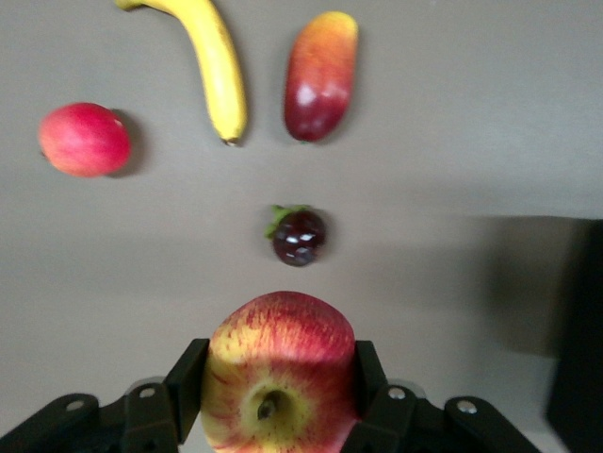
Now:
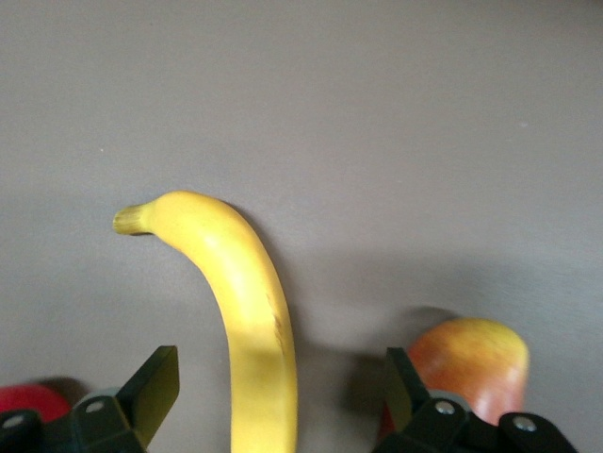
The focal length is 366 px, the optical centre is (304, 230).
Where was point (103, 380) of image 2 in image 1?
[135, 105]
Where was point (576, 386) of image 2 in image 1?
[397, 55]
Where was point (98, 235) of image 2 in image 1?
[109, 16]
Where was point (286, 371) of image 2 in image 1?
[231, 59]
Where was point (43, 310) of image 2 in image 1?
[89, 71]
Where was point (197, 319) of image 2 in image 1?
[181, 58]
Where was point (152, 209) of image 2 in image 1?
out of view
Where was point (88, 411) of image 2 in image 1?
on the gripper
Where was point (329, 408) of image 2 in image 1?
[264, 94]
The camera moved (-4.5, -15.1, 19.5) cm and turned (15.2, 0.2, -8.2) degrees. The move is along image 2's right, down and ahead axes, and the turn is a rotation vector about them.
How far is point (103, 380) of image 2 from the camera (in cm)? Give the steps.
In image 1: (135, 105)
Lens distortion: small
Corrected for the turn = (135, 105) rotated by (-15.2, -0.2, 8.2) degrees = (155, 185)
Parallax in y = 185 - 380 = -195 px
Pixels from centre = 185 - 230 = -45 px
Depth = (focal length × move down - pixels from centre × move ahead) / parallax = (366 × (-15.1) - (-45) × 19.5) / (-195) = (-5526.6 - (-877.5)) / (-195) = -4649.1 / (-195) = 23.8 cm
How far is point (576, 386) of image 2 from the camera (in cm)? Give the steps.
In image 1: (397, 55)
Lens distortion: small
Corrected for the turn = (397, 55) rotated by (-15.2, -0.2, 8.2) degrees = (404, 176)
Parallax in y = 176 - 386 = -210 px
Pixels from centre = 176 - 230 = -54 px
Depth = (focal length × move down - pixels from centre × move ahead) / parallax = (366 × (-15.1) - (-54) × 19.5) / (-210) = (-5526.6 - (-1053)) / (-210) = -4473.6 / (-210) = 21.3 cm
